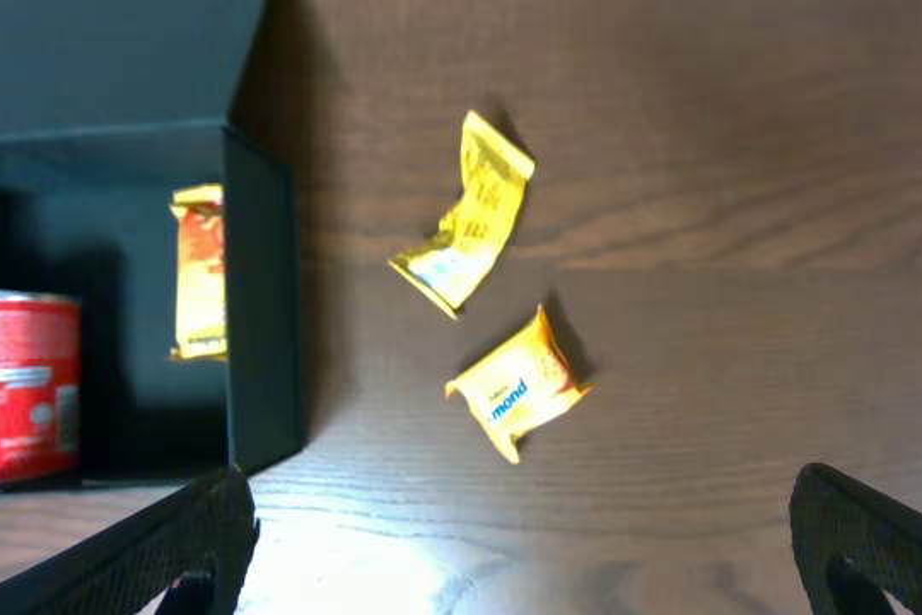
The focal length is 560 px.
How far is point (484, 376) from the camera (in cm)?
32.2
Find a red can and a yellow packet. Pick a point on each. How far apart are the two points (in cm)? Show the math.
Red can: at (24, 323), depth ≈ 29.8 cm
Yellow packet: at (444, 265), depth ≈ 31.6 cm
Offset in the image plane ≈ 22.9 cm
Depth offset = 31.6 − 29.8 = 1.8 cm
Distance = √(offset in the image plane² + depth offset²) = √(22.9² + 1.8²) = 23.0 cm
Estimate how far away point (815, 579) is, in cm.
8.5
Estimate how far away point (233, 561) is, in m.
0.091
